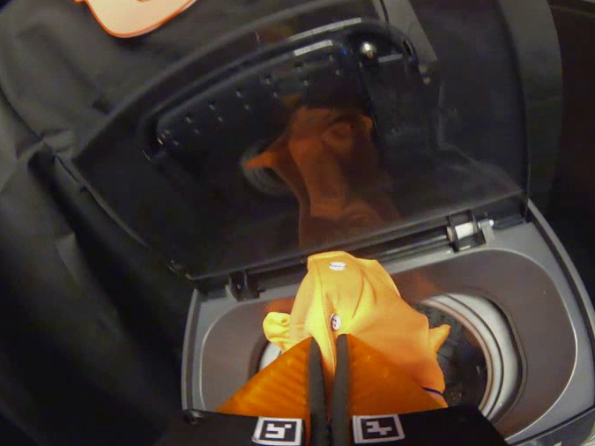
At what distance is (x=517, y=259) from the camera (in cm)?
19.2

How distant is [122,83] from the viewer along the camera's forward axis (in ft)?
1.571

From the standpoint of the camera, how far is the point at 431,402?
73mm

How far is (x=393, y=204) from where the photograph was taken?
0.231 m

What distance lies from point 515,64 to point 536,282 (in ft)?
0.667

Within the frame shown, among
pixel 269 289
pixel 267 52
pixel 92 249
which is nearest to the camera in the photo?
pixel 267 52

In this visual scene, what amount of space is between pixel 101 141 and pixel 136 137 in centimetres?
4.0

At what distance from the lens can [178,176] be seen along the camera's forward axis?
0.222 metres

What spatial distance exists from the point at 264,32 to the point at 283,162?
0.360ft

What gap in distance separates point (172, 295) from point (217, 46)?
76.2 cm

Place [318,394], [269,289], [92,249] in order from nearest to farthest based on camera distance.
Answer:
[318,394], [269,289], [92,249]

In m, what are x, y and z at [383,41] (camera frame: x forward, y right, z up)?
(0.139, 0.049, 0.130)

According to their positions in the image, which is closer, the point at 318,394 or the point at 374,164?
the point at 318,394

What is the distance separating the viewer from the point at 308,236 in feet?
0.864

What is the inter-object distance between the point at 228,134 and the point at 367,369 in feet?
0.605

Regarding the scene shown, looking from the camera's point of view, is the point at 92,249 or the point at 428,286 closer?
the point at 428,286

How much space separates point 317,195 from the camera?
0.761 ft

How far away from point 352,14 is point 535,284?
10.69 inches

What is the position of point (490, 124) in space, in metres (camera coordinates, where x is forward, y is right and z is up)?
(0.170, 0.143, 0.087)

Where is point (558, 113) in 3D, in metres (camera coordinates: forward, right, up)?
(0.423, 0.611, 0.311)

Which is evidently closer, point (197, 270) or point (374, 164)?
point (374, 164)

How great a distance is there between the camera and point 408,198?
225 mm

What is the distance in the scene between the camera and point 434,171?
20.5 cm
